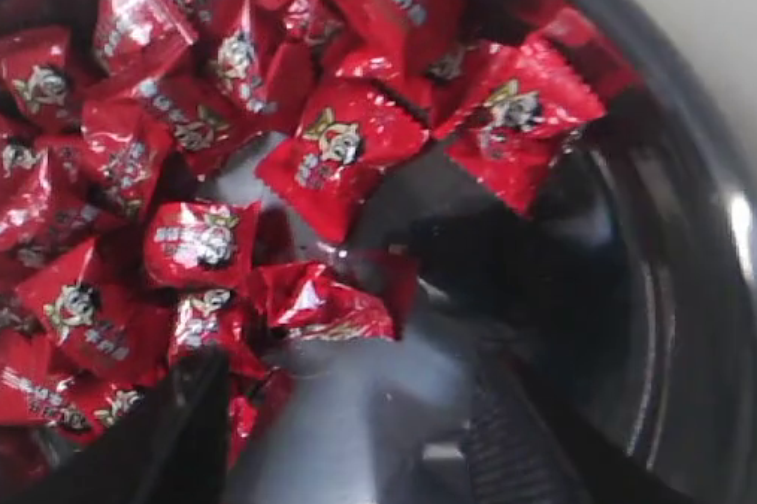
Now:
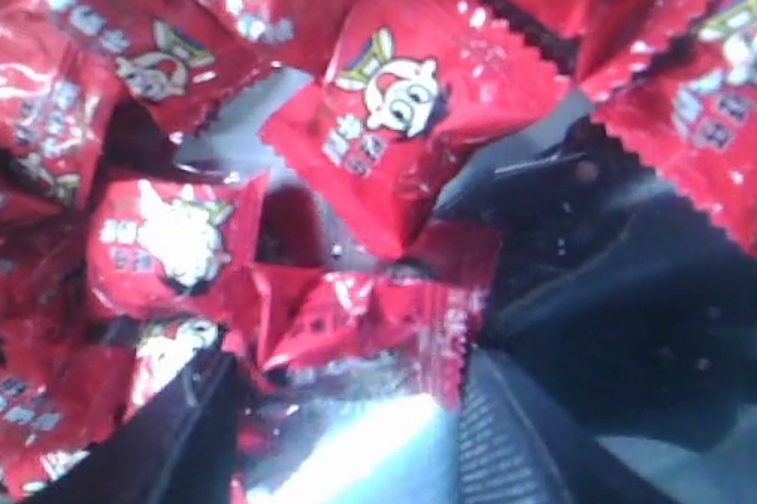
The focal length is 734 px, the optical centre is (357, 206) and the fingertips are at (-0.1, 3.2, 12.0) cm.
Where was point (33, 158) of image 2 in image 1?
[114, 189]
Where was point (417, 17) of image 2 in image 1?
[345, 100]
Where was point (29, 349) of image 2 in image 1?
[115, 302]
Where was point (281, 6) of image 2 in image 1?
[271, 94]
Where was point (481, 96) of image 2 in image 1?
[383, 142]
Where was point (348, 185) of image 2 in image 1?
[310, 198]
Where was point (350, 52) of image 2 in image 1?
[309, 120]
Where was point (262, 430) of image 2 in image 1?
[266, 369]
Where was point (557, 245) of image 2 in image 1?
[433, 230]
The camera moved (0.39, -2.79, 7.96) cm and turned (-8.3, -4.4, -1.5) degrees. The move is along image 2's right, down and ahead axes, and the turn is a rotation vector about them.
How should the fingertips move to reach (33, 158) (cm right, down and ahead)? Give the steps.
Same point in image 1: (114, 189)
Lens distortion: small
Corrected for the turn = (114, 189) rotated by (8.3, 4.4, 1.5) degrees = (174, 77)
Disparity in x = 174 - 33 = 141 px
Pixels from centre = 174 - 357 = -183 px
Depth = (focal length * move right - pixels from centre * move ahead) / disparity = (734 * 0.39 - (-183) * 7.96) / 141 = (286.26 - (-1456.68)) / 141 = 1742.94 / 141 = 12.4 cm
Right of the camera = (x - centre x) * depth / focal length = (33 - 357) * 12.4 / 734 = -5.5 cm
Down from the camera = (y - centre y) * depth / focal length = (158 - 206) * 12.4 / 734 = -0.8 cm
Offset = (right, down, depth) - fingertips = (-5.5, -0.8, 12.4) - (-0.1, 3.2, 12.0) = (-5.4, -4.0, 0.4) cm
If I closed now, would that point be between the fingertips? no
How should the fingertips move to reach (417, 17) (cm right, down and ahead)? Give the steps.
Same point in image 1: (345, 100)
Lens distortion: small
Corrected for the turn = (345, 100) rotated by (8.3, 4.4, 1.5) degrees = (406, -12)
Disparity in y = -12 - 17 = -29 px
Pixels from centre = -12 - 206 = -218 px
Depth = (focal length * move down - pixels from centre * move ahead) / disparity = (734 * (-2.79) - (-218) * 7.96) / (-29) = (-2047.86 - (-1735.28)) / (-29) = -312.58 / (-29) = 10.8 cm
Right of the camera = (x - centre x) * depth / focal length = (417 - 357) * 10.8 / 734 = 0.9 cm
Down from the camera = (y - centre y) * depth / focal length = (17 - 206) * 10.8 / 734 = -2.8 cm
Offset = (right, down, depth) - fingertips = (0.9, -2.8, 10.8) - (-0.1, 3.2, 12.0) = (1.0, -6.0, -1.2) cm
If I closed now, would that point be between the fingertips? no
